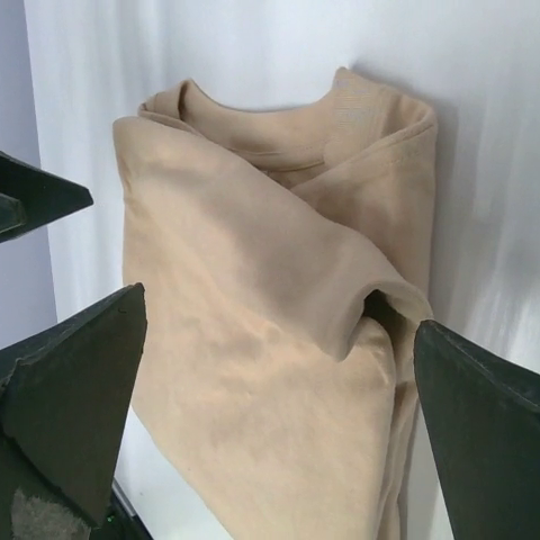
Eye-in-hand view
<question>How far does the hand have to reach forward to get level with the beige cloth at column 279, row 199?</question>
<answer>63 mm.</answer>
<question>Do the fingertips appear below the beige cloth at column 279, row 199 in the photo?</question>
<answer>Yes.</answer>
